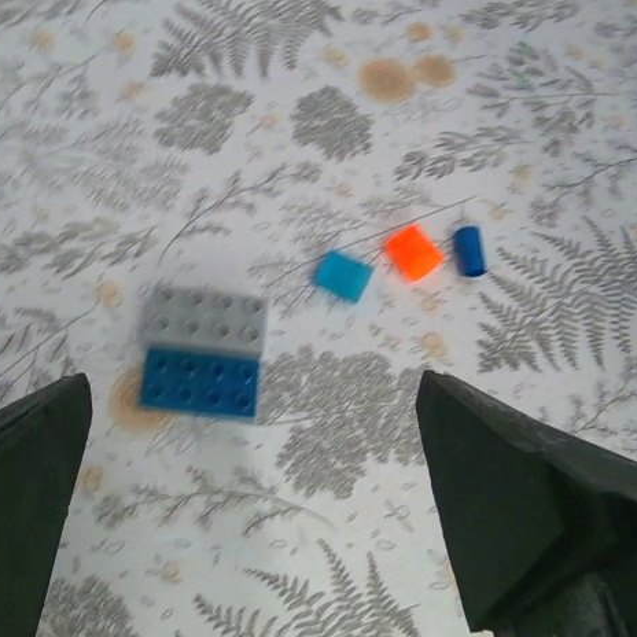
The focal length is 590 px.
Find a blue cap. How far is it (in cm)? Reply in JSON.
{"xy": [468, 238], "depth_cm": 38.2}
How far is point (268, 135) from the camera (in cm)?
40.9
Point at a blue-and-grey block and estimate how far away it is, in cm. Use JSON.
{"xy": [198, 320], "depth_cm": 31.6}
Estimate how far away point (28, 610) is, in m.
0.113
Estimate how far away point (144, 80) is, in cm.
41.5
